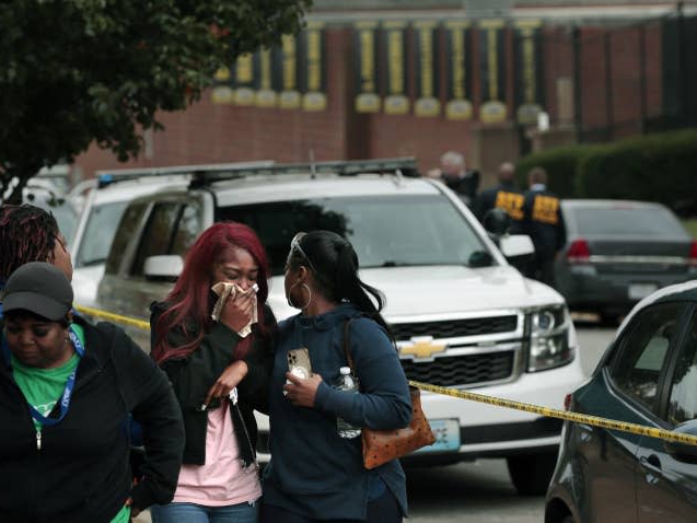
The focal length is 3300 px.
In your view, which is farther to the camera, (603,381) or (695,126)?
(695,126)

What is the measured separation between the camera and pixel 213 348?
32.9 ft

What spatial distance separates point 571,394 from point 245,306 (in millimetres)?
3073

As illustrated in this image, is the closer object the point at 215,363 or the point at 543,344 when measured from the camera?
the point at 215,363

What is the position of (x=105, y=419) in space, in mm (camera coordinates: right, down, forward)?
(-607, 395, 8249)

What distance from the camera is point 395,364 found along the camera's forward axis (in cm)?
988

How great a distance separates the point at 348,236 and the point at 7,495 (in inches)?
460

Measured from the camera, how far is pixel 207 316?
10210 millimetres

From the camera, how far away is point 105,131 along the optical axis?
76.1 ft

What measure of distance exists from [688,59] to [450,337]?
58.1 metres

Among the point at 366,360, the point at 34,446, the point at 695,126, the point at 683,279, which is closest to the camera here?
the point at 34,446

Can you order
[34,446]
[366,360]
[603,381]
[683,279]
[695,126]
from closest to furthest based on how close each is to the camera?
1. [34,446]
2. [366,360]
3. [603,381]
4. [683,279]
5. [695,126]

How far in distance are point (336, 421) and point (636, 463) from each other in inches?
52.0

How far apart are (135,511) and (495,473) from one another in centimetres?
1206

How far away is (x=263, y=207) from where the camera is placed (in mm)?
19983

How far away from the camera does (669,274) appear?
40.6 m

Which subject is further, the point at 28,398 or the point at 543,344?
the point at 543,344

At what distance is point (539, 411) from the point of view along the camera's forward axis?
12.5 meters

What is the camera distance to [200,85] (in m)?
21.9

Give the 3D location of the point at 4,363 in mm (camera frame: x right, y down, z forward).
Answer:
(-843, 251, 8100)

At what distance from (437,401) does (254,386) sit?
7.38 metres

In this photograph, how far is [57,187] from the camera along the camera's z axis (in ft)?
234

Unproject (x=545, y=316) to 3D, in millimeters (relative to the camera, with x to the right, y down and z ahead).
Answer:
(1102, 309, 18487)
